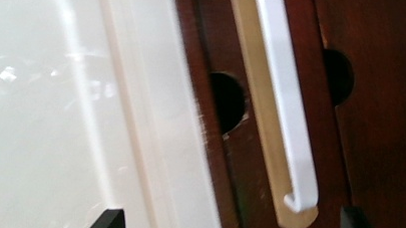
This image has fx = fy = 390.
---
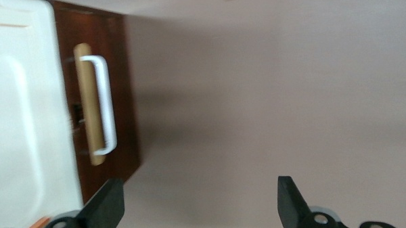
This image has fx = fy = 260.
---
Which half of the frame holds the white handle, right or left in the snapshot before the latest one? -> Right
